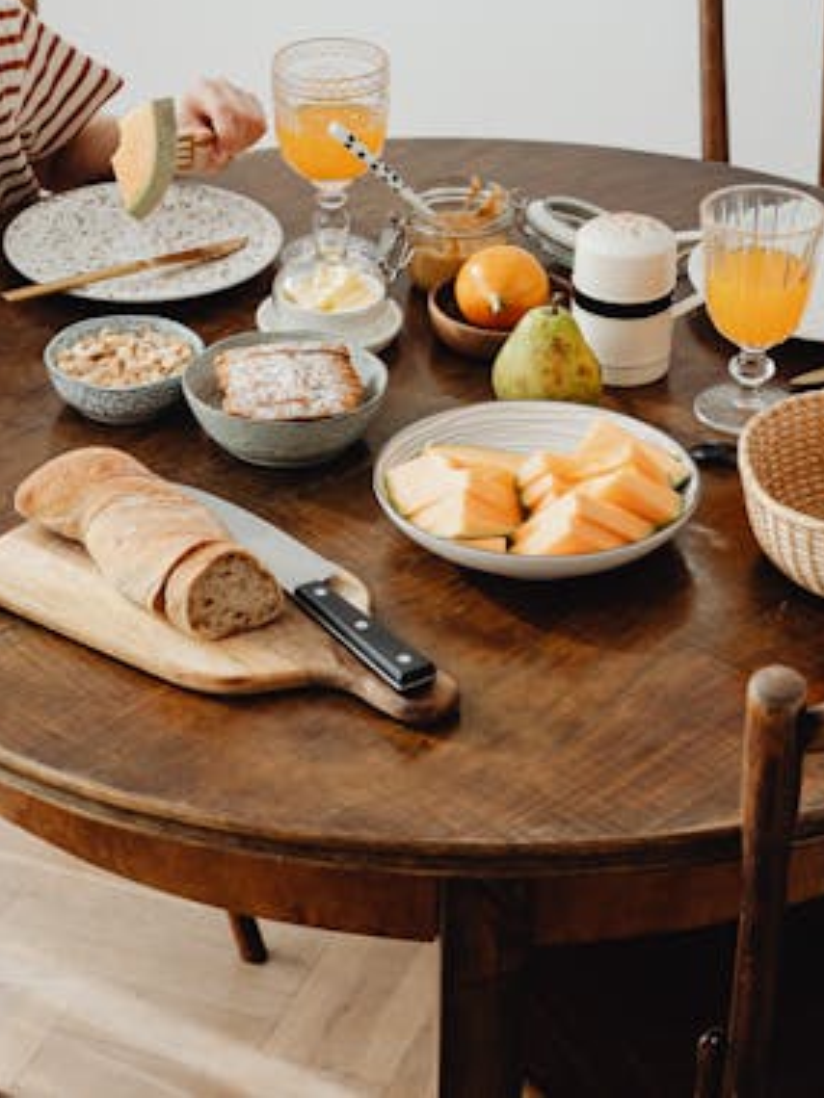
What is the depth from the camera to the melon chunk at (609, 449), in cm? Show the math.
Opposite edges: (573, 451), (638, 451)
Real size parallel to the image plane ≈ 4.4 cm
Size in pixels = 638 - 573 = 65 px
Focal length ≈ 2070 px
Distance = focal length * real size / size in pixels = 2070 * 4.4 / 65 = 140.1 cm
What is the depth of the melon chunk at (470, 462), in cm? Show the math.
Opposite edges: (422, 451), (522, 470)
Real size parallel to the image plane ≈ 7.0 cm
Size in pixels = sqrt((522 - 422)^2 + (470 - 451)^2) = 102 px
Distance = focal length * real size / size in pixels = 2070 * 7.0 / 102 = 142.1 cm
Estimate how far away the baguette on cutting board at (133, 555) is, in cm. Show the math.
Opposite edges: (46, 462), (261, 627)
Real size parallel to the image plane ≈ 17.1 cm
Size in pixels = sqrt((261 - 46)^2 + (627 - 462)^2) = 271 px
Distance = focal length * real size / size in pixels = 2070 * 17.1 / 271 = 130.6 cm
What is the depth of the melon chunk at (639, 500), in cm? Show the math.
Opposite edges: (592, 478), (676, 519)
Real size parallel to the image plane ≈ 6.1 cm
Size in pixels = sqrt((676 - 592)^2 + (519 - 478)^2) = 93 px
Distance = focal length * real size / size in pixels = 2070 * 6.1 / 93 = 135.8 cm
